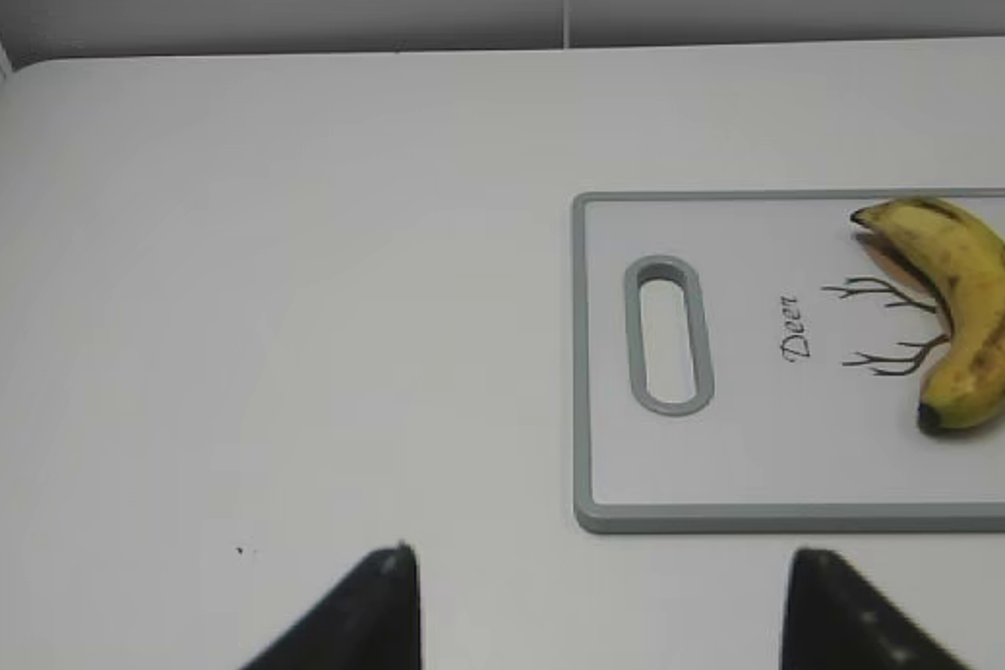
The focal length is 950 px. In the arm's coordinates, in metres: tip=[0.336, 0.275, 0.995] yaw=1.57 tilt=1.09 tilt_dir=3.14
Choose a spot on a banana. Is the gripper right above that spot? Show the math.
Banana: at (986, 287)
Going straight down, the gripper lands: below the image
Error right in the image ≈ 0.186 m
Error up in the image ≈ 0.270 m
Image right, in the arm's axes = (cos(yaw), sin(yaw)) = (cos(1.57), sin(1.57)) = (0.001, 1.000)
Image up, in the arm's axes = (-sin(yaw), cos(yaw)) = (-1.000, 0.001)
Move = error right × image right + error up × image up = 0.186 × (0.001, 1.000) + 0.270 × (-1.000, 0.001) = (-0.270, 0.186) m
New position = tip + move = (0.336, 0.275) + (-0.270, 0.186) = (0.066, 0.461) m
Distance to move = √((-0.270)² + 0.186²) = 0.328 m
Lined up (within 0.02 m)? 0.328 ≥ 0.02, so no
